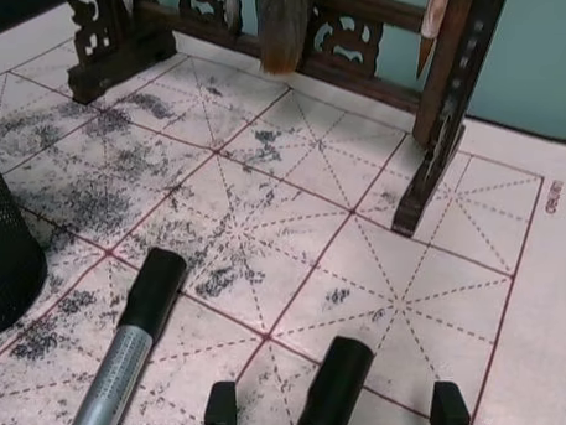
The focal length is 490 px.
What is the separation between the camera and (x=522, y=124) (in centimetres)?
35.9

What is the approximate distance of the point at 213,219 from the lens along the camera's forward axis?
28.0 cm

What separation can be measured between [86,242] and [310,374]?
0.141 metres

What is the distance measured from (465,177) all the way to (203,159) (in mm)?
170

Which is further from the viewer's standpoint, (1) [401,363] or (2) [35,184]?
(2) [35,184]

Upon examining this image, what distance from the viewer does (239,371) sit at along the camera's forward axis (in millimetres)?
216

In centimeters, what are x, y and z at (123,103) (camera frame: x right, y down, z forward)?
(-11.4, -7.8, 36.3)

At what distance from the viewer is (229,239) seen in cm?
27.2

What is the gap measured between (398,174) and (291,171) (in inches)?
2.73

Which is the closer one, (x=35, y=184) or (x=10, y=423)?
(x=10, y=423)

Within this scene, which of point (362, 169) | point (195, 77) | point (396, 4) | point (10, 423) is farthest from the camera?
point (195, 77)

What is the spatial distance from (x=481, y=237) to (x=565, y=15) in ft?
0.520

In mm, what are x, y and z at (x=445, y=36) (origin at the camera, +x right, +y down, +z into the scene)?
(81, -87, 243)

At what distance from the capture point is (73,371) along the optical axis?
0.215 metres

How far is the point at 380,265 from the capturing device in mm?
260

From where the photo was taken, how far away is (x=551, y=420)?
7.81 inches

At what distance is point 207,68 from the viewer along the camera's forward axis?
1.314 ft

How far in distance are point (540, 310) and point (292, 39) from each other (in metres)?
0.193

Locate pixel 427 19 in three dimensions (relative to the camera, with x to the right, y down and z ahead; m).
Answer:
(0.070, -0.093, 0.236)

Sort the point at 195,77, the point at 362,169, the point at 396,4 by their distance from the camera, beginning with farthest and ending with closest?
the point at 195,77
the point at 362,169
the point at 396,4

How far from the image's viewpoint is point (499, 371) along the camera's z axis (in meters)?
0.215

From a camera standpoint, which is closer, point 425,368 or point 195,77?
point 425,368

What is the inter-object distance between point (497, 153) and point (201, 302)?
0.748 ft
